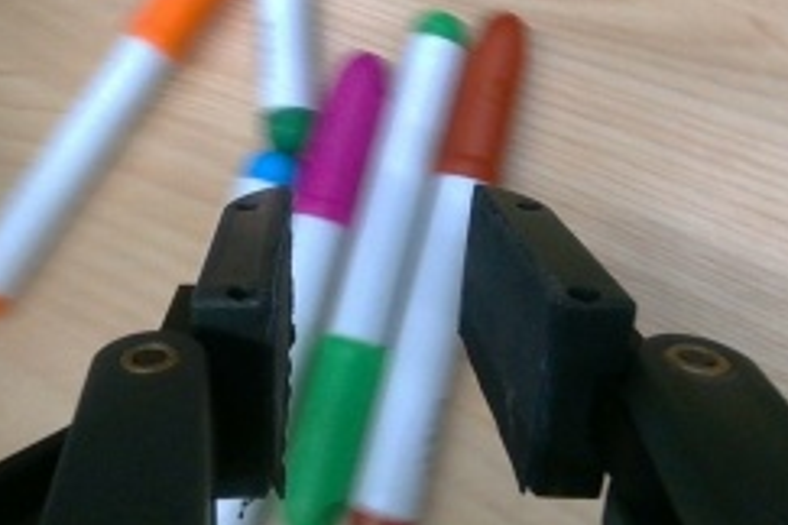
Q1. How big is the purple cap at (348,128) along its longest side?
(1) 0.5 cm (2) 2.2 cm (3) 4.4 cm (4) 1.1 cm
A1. 3

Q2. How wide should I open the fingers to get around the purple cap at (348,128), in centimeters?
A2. 1.5 cm

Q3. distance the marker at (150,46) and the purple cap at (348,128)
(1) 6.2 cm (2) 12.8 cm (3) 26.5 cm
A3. 1

